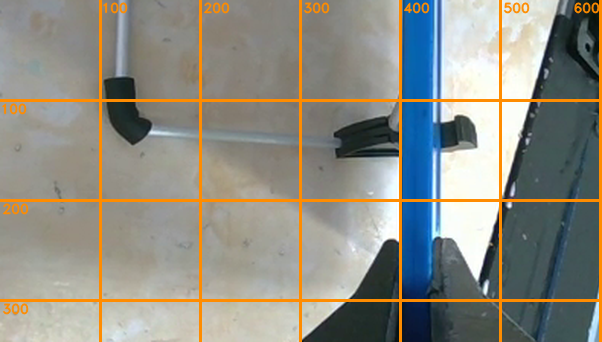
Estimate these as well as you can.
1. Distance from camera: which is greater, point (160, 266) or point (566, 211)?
Point (566, 211).
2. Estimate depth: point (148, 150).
10.9 inches.
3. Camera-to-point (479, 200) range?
15.3 inches.
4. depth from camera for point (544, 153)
16.7 inches.
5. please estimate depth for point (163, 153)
11.0 inches.
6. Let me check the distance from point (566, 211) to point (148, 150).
11.5 inches.
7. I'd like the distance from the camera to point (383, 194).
13.6 inches.
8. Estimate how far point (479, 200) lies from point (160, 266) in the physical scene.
7.8 inches.
